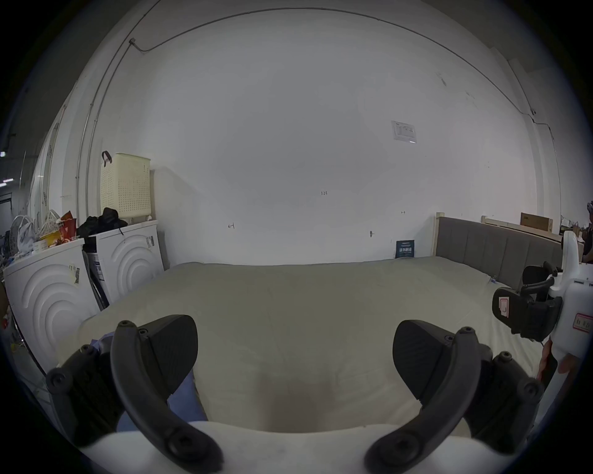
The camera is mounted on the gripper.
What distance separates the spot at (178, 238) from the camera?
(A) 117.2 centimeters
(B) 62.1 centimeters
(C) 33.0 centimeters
(A)
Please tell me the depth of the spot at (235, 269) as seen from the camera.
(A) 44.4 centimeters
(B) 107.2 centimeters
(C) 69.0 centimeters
(B)
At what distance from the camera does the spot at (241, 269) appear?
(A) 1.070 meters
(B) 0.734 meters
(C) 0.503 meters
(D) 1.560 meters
(A)
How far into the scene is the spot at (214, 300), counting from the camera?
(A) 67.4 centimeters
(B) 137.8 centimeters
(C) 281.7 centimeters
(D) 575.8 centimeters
(A)
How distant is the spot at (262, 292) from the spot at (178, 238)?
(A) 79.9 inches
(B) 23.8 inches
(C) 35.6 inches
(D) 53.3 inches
(C)
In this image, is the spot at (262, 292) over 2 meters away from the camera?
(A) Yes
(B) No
(B)
